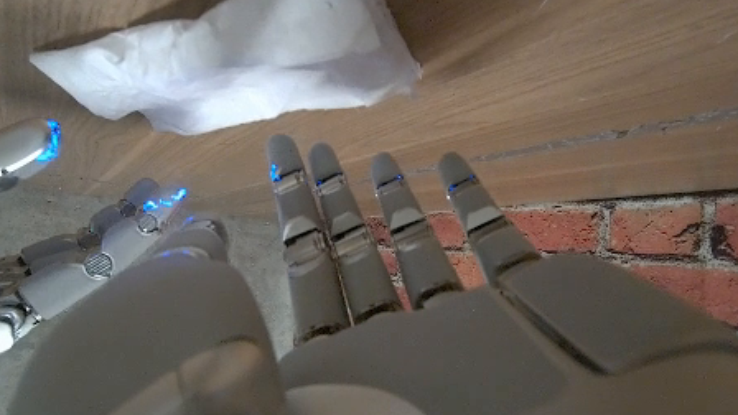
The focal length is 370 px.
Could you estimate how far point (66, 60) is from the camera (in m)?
0.183

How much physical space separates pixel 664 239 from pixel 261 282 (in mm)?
852

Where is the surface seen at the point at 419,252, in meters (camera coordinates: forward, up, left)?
(0.114, -0.013, -0.015)

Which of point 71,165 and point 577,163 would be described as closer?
point 577,163

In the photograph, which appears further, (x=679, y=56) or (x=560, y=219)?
(x=560, y=219)

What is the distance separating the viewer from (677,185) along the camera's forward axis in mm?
442

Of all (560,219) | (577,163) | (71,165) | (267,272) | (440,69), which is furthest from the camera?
(267,272)

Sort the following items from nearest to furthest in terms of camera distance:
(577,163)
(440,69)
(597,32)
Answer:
(597,32)
(440,69)
(577,163)

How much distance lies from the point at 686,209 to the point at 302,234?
53.0 cm

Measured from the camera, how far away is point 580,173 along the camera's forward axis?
405 mm

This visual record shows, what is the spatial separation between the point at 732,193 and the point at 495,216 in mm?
492

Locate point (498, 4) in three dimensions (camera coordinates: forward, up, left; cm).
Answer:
(15.5, 7.3, -4.9)

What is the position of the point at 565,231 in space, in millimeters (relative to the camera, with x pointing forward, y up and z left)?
(557, -34, -277)

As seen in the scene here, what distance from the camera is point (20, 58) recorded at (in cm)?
19.2

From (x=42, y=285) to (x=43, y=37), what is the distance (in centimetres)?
11.6

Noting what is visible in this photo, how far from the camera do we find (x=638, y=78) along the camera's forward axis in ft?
0.697

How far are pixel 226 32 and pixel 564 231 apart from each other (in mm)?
535

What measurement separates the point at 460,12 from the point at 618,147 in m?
0.232

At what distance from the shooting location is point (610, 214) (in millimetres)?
525

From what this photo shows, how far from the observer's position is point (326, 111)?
0.852ft

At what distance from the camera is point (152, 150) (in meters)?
0.366

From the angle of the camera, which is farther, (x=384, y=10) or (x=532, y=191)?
(x=532, y=191)

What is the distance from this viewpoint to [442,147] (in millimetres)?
333
